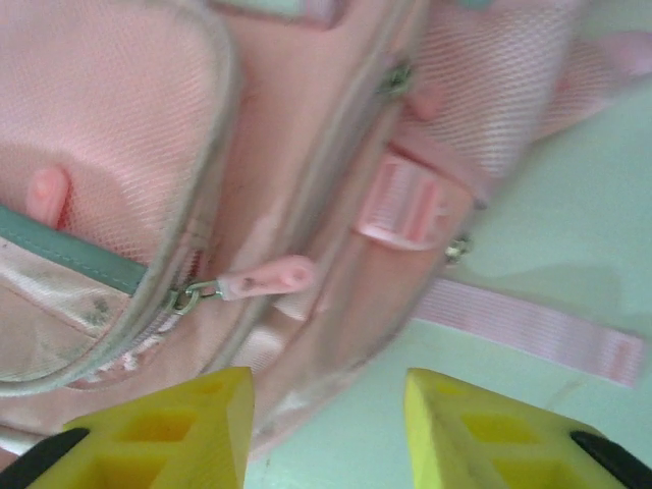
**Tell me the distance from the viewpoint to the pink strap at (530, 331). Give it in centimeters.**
Around 20.7 cm.

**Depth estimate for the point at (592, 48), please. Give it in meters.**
Around 0.195 m.

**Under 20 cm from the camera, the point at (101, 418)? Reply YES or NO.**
YES.

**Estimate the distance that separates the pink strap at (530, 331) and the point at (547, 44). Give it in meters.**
Around 0.136 m.

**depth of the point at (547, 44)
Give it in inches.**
Around 6.3 in.

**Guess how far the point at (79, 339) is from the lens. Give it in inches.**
Around 4.9 in.

